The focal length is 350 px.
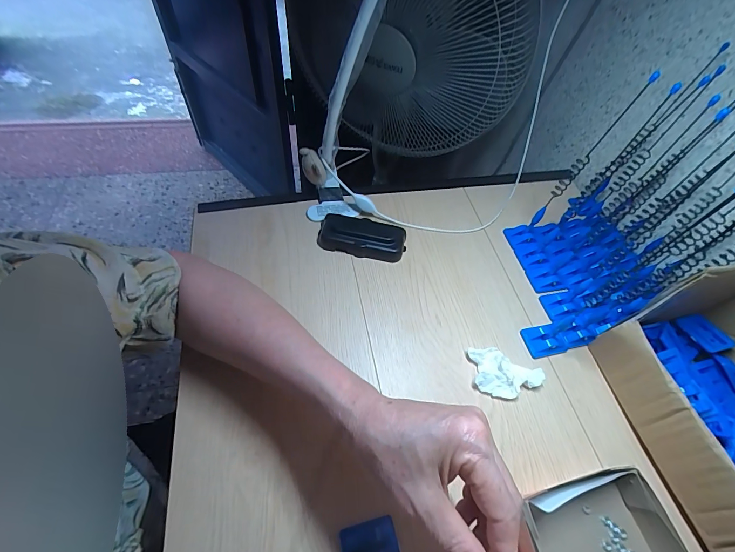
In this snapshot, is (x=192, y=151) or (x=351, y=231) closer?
(x=351, y=231)

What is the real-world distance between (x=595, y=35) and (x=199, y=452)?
75.0cm

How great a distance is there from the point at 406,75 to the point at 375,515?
0.606 metres

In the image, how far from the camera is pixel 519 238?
468mm

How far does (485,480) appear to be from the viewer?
7.93 inches

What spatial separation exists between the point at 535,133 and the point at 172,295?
2.166 ft

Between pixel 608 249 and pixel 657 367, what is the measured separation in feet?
0.578

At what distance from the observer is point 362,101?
0.641 meters

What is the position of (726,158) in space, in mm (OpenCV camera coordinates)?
(379, -124, 364)

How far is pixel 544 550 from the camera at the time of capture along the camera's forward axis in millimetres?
285

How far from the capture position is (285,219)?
46.5 centimetres

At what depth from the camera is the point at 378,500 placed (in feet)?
0.969

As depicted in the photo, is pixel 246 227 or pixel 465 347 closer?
pixel 465 347

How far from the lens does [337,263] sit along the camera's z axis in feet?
1.410

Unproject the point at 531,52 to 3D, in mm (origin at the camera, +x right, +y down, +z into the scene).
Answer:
(249, -339, 525)

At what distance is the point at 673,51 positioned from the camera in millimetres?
416

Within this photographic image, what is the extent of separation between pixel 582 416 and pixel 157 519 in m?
0.433

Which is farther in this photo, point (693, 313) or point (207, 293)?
point (693, 313)

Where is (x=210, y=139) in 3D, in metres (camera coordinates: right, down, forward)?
(-0.663, -0.574, 1.455)

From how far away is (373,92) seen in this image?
61.4cm

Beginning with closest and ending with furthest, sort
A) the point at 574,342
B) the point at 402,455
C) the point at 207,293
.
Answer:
the point at 402,455, the point at 207,293, the point at 574,342

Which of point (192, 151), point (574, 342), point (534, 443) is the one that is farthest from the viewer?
point (192, 151)

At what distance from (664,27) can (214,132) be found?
1410 millimetres
